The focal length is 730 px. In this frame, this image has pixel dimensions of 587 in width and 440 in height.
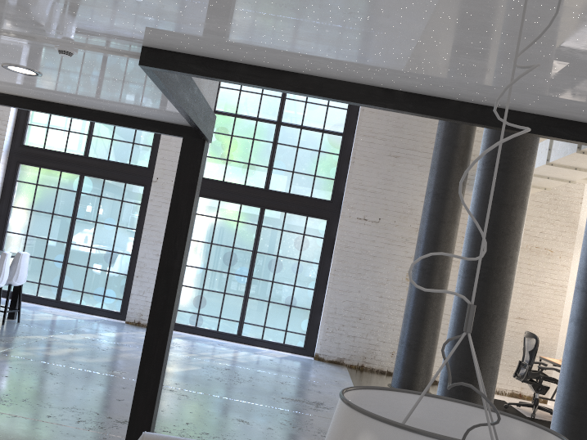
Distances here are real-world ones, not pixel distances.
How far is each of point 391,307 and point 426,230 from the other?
5.89 feet

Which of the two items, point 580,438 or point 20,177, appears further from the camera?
point 20,177

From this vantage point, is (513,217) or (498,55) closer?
(498,55)

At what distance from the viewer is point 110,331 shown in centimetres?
1019

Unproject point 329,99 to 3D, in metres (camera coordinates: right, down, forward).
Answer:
(0.15, -0.51, 3.08)

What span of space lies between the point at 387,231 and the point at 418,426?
1023 centimetres

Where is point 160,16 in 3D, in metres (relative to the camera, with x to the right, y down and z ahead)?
(-0.48, -0.74, 2.62)

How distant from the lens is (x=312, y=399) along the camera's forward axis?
8.02m

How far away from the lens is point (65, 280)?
462 inches

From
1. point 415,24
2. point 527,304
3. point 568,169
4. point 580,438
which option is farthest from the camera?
point 527,304

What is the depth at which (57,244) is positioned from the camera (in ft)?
38.6

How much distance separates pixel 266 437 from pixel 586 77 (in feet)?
14.4

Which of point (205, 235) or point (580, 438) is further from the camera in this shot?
point (205, 235)

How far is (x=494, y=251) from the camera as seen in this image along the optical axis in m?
6.82

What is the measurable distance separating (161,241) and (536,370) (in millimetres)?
5869

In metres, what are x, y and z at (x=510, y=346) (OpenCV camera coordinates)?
(3.34, 1.95, 11.24)

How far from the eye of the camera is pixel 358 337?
11277mm

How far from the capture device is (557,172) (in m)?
8.29

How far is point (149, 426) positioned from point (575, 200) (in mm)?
8561

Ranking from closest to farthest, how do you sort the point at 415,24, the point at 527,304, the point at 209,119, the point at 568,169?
1. the point at 415,24
2. the point at 209,119
3. the point at 568,169
4. the point at 527,304

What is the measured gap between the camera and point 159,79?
330 centimetres

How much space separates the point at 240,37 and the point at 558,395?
2.64m

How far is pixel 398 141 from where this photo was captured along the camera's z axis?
1144 cm
